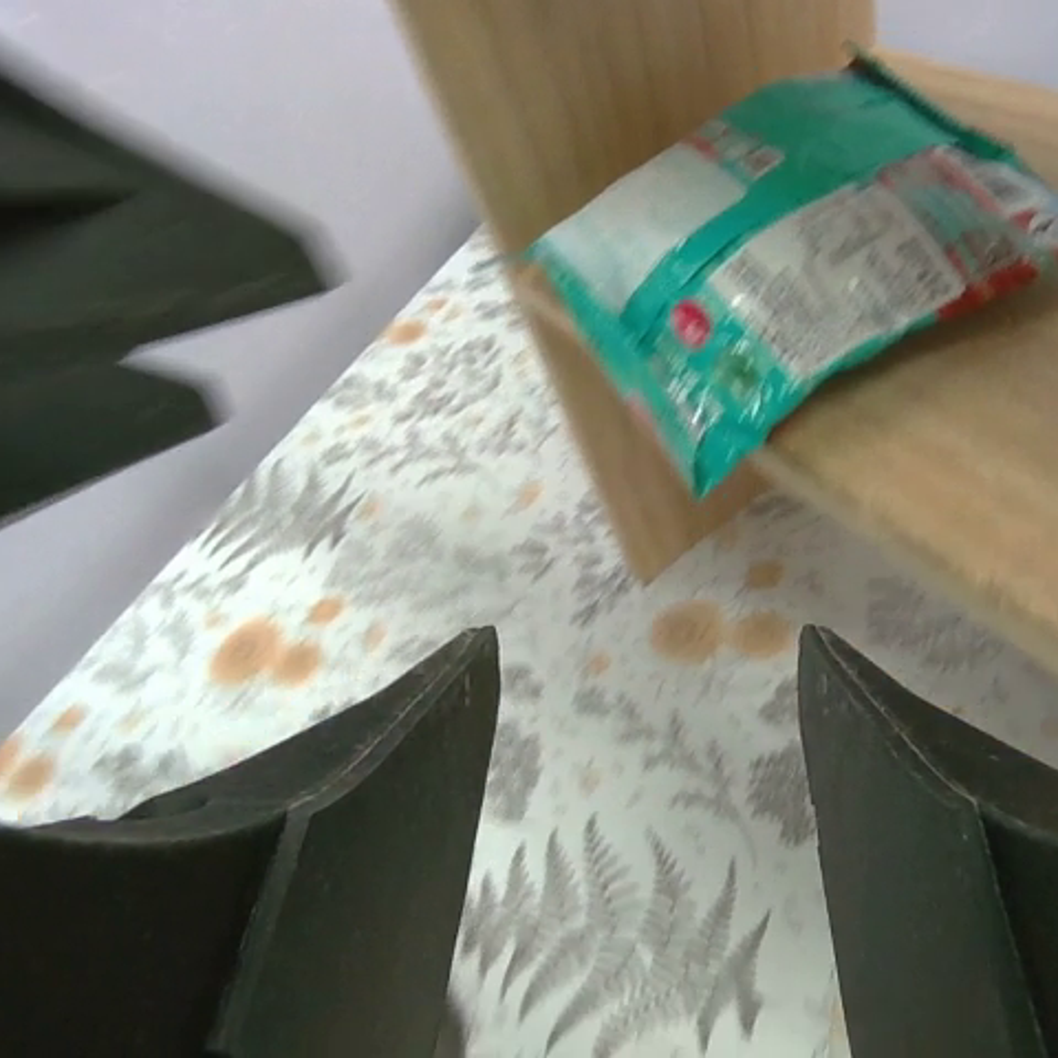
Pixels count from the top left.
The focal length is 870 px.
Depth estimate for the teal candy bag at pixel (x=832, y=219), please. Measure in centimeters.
25.1 centimeters
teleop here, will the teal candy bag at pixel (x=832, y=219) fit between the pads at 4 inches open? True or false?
false
